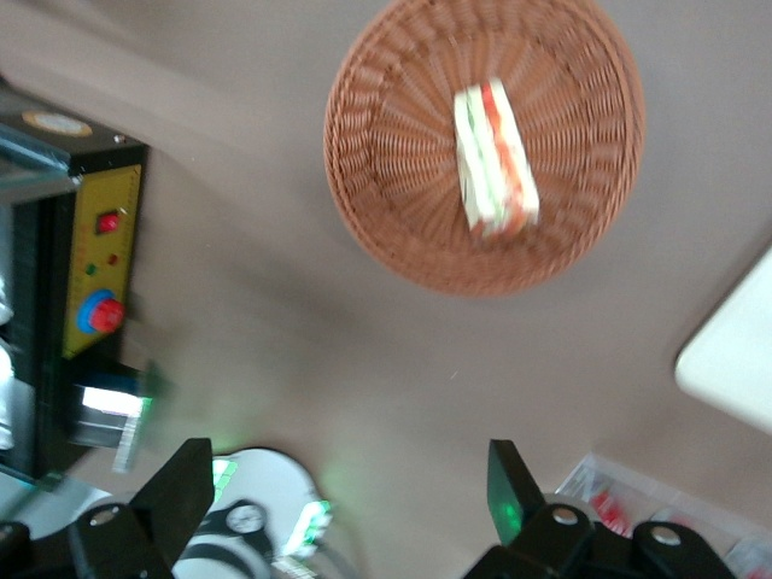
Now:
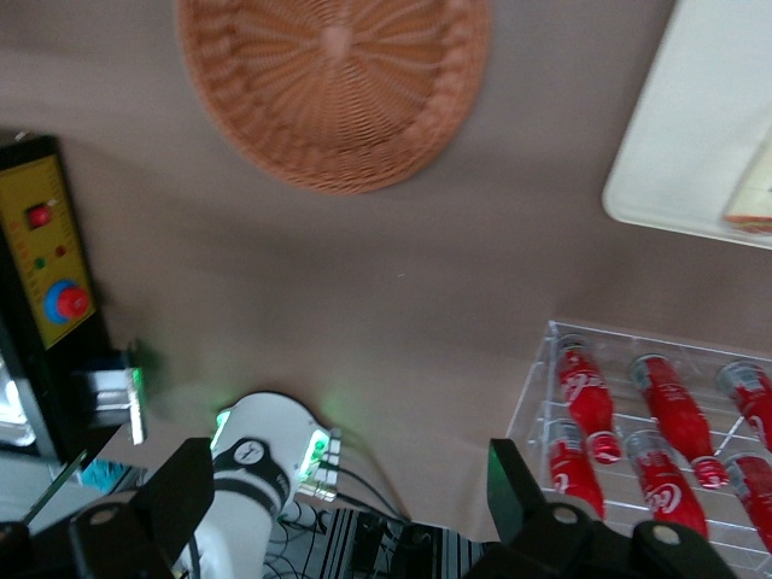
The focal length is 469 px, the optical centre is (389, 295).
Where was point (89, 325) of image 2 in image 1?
[110, 337]
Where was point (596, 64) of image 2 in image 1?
[709, 241]
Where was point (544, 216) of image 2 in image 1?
[614, 359]
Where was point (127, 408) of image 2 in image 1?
[119, 431]
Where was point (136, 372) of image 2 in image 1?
[148, 401]
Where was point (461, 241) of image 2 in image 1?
[526, 360]
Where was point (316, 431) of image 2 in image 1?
[312, 503]
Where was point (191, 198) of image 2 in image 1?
[267, 243]
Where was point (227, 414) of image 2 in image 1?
[224, 463]
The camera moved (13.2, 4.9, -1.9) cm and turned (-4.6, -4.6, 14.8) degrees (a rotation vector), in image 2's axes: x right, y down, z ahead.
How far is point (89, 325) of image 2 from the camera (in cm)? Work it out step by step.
In image 1: (110, 337)
Lens distortion: small
Without the rotation = (110, 337) rotated by (4.6, 4.6, -14.8) degrees = (175, 360)
Disparity in x = 175 − 89 = 86 px
Pixels from centre = 175 − 389 = -214 px
Depth = (focal length × move right − pixels from centre × move ahead) ÷ disparity = (469 × 13.2 − (-214) × (-1.9)) ÷ 86 = (6190.8 − 406.6) ÷ 86 = 5784.2 ÷ 86 = 67.3 cm
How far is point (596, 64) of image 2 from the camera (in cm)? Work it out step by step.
In image 1: (709, 241)
Lens distortion: small
Without the rotation = (709, 241) rotated by (4.6, 4.6, -14.8) degrees = (742, 106)
Disparity in x = 742 − 596 = 146 px
Pixels from centre = 742 − 389 = 353 px
Depth = (focal length × move right − pixels from centre × move ahead) ÷ disparity = (469 × 13.2 − 353 × (-1.9)) ÷ 146 = (6190.8 − (-670.7)) ÷ 146 = 6861.5 ÷ 146 = 47.0 cm
